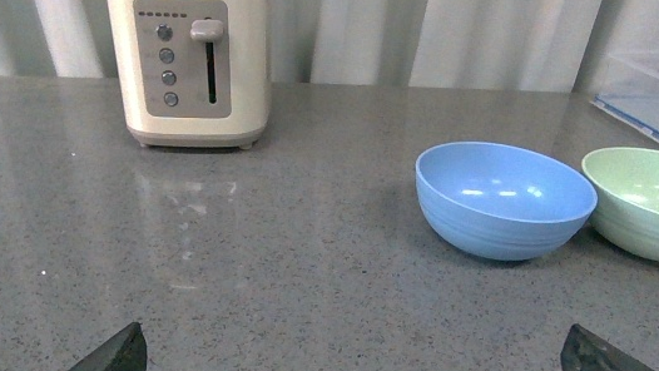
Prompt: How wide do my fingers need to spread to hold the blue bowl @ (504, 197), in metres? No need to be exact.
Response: 0.12 m

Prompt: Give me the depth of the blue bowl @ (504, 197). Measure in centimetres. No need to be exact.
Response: 44 cm

